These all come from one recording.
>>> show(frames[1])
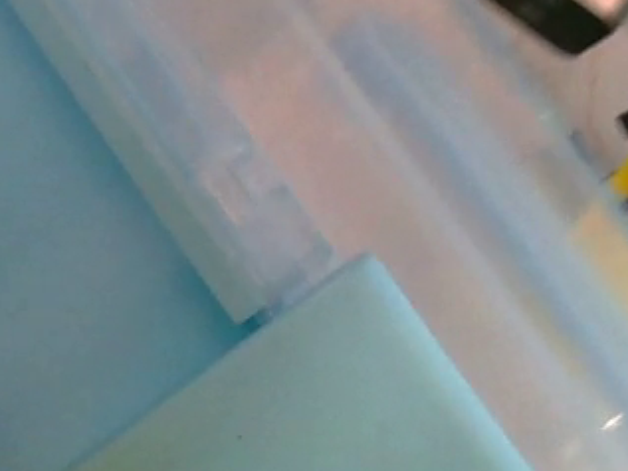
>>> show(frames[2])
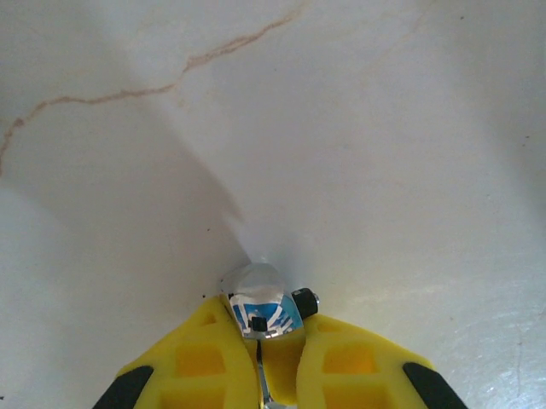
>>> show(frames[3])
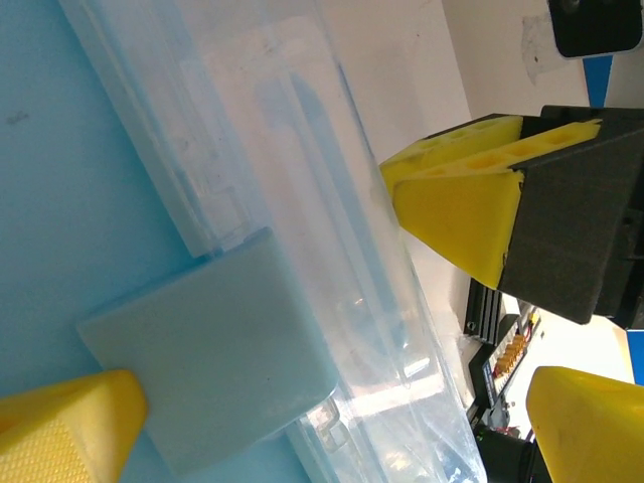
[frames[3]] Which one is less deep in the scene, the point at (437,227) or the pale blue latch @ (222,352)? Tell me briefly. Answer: The pale blue latch @ (222,352), by the look of it.
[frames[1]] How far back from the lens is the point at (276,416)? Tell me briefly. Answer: It's roughly 4.2 inches from the lens.
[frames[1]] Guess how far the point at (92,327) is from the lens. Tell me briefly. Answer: 4.3 inches, roughly.
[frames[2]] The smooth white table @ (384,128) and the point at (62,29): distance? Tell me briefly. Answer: Around 3.0 inches, point to point.
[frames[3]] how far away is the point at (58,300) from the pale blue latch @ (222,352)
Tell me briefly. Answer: Straight line: 1.6 inches.
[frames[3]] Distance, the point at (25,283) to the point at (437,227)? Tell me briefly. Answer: Around 4.2 inches.
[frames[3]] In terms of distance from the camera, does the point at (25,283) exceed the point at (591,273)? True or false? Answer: false
